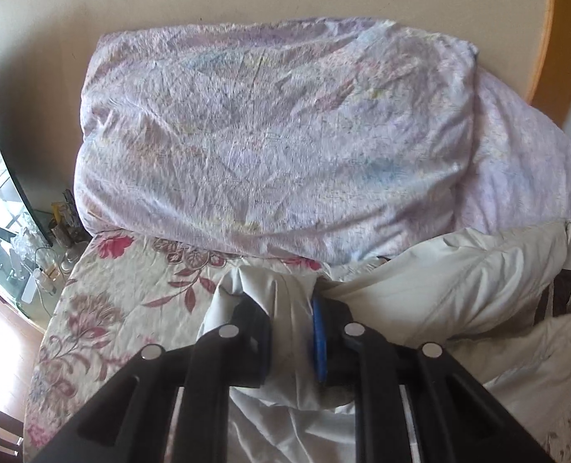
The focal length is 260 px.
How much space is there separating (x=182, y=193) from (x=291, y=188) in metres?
0.14

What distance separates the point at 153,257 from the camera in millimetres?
336

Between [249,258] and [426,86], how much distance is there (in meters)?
0.33

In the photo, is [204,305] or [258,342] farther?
[204,305]

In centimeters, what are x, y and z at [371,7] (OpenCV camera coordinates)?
(12.7, -33.2, 25.1)

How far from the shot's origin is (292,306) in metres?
0.09

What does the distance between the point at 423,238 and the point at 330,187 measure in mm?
149

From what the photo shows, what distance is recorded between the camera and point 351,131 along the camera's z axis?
28.0cm

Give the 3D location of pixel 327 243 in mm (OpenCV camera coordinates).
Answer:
(55, 15, 333)

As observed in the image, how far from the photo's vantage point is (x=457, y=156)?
0.931 feet

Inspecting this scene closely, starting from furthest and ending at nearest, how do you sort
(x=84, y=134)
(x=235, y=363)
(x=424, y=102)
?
(x=84, y=134) > (x=424, y=102) > (x=235, y=363)

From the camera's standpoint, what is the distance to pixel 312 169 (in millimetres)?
301

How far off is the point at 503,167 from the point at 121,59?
619 millimetres

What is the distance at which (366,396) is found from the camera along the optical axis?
49 mm

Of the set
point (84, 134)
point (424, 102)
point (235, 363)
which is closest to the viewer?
point (235, 363)

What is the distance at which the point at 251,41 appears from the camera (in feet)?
0.85

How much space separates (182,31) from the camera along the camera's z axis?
0.832 feet

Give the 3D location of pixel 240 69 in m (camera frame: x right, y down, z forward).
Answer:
(-0.055, -0.195, 0.258)

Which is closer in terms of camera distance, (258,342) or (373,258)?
(258,342)

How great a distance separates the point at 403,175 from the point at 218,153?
9.33 inches

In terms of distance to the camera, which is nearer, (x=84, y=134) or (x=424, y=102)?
(x=424, y=102)

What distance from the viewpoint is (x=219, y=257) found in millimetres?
348
